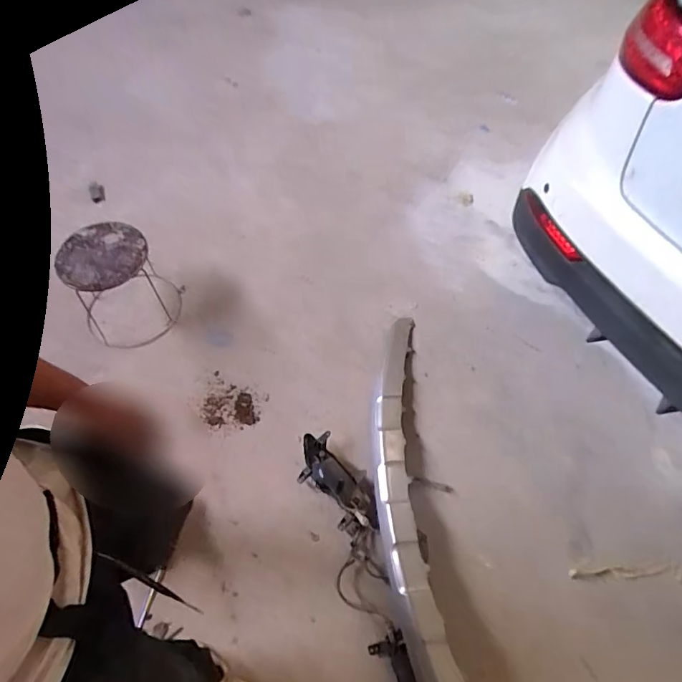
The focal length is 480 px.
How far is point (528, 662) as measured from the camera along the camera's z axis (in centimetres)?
119.5

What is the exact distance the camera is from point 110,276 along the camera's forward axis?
153.4 cm

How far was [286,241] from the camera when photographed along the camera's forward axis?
207.9cm

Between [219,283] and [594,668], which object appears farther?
[219,283]

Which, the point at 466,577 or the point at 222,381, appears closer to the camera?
the point at 466,577

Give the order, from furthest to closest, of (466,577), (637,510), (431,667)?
(637,510) → (466,577) → (431,667)

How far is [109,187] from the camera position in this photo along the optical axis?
2.23m

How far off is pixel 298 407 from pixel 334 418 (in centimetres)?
13.2

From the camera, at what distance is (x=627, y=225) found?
121.3 centimetres

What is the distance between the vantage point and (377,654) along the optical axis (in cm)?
118.8

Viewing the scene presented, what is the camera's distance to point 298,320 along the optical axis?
182.2cm

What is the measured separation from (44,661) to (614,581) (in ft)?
4.52

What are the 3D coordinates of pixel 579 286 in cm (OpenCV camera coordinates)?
(69.6, -16.0, 140.1)

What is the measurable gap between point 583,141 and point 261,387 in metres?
1.26

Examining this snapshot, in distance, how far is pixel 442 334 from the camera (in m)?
1.86

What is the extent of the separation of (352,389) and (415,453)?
329 millimetres

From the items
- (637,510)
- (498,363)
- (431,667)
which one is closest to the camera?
(431,667)

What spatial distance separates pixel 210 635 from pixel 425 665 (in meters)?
0.55

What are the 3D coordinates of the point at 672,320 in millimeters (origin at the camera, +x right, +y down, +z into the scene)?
(799, -49, 1159)

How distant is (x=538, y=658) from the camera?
120.0 cm

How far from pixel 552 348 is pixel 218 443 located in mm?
1266

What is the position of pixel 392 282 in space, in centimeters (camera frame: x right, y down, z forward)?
(21.4, -24.1, 198.7)

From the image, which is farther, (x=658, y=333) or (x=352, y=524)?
(x=352, y=524)
